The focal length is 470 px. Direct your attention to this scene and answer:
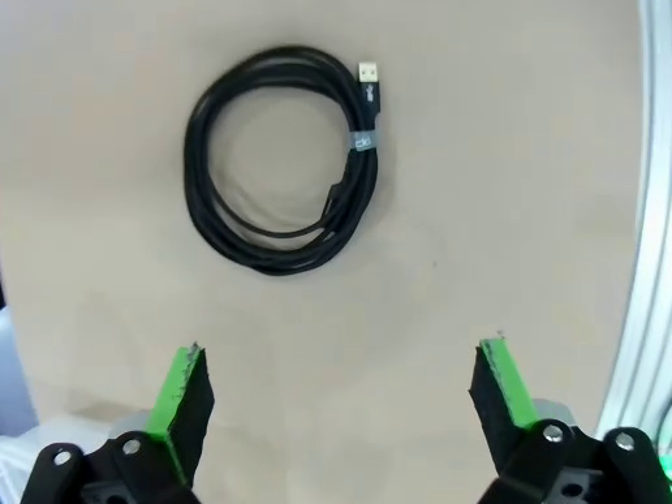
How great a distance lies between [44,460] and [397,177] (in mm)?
270

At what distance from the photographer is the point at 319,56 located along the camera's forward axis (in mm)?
297

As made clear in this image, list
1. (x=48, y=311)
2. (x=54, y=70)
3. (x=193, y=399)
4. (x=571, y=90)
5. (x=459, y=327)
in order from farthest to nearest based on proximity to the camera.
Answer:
(x=48, y=311) > (x=54, y=70) > (x=459, y=327) > (x=571, y=90) > (x=193, y=399)

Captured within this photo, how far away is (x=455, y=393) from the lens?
342mm

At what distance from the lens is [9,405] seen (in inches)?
73.91

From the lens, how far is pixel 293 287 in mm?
351

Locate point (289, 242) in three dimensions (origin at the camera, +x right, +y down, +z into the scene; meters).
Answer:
(-0.034, -0.007, 0.344)

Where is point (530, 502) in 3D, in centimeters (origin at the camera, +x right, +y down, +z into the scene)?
(3.7, 4.7, 7.5)

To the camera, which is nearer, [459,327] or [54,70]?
[459,327]

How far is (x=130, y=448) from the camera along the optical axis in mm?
94

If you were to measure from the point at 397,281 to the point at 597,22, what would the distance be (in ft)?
0.758

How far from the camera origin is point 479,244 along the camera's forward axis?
1.021ft

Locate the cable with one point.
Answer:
[280,156]

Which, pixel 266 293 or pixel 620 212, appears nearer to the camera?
pixel 620 212

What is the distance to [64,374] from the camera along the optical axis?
44.4 cm

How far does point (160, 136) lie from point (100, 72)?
8.7 centimetres

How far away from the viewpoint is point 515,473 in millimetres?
83

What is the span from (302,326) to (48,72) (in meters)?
0.328
